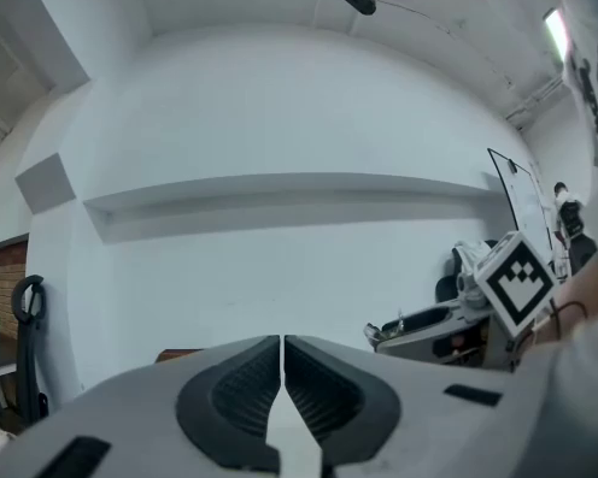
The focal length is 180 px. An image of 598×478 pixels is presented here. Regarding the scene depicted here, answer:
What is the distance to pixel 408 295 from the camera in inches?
31.31

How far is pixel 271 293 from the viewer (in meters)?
0.673

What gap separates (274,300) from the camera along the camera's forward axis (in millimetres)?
670

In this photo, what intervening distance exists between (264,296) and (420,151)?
3.207ft

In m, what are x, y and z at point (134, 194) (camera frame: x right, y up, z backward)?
(-0.610, 0.173, -0.513)

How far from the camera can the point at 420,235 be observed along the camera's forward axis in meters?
0.873

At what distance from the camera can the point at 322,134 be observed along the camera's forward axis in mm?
665

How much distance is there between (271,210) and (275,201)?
4.1cm

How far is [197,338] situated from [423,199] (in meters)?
1.294

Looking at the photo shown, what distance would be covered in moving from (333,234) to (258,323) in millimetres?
470

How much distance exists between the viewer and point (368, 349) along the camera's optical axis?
2.323ft

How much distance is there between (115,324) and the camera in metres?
0.496

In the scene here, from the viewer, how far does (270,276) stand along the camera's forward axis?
2.246 ft

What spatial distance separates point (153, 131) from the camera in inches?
21.17

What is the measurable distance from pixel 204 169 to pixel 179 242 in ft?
1.022

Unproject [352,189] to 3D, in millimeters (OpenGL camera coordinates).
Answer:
(248, 226, -814)

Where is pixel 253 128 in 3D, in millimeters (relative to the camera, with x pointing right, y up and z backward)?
(-163, 424, -615)

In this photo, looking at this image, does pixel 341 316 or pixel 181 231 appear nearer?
pixel 181 231

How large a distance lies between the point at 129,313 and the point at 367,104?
1.431 metres

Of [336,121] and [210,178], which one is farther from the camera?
[336,121]
